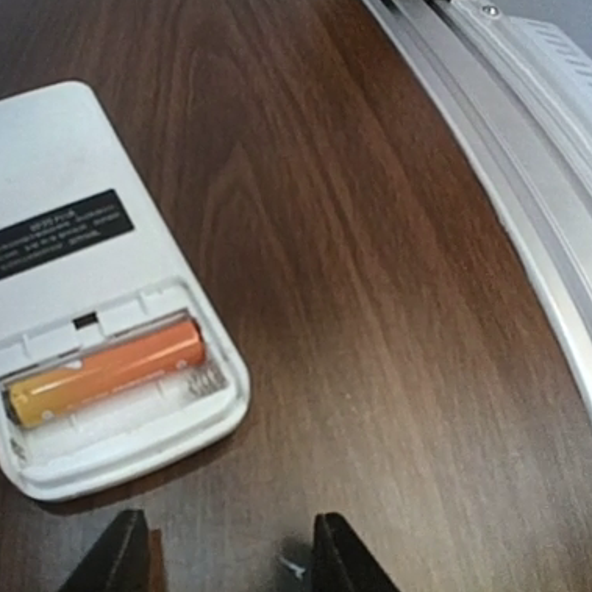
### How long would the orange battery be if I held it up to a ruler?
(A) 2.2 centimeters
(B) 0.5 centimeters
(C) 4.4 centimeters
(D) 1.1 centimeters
C

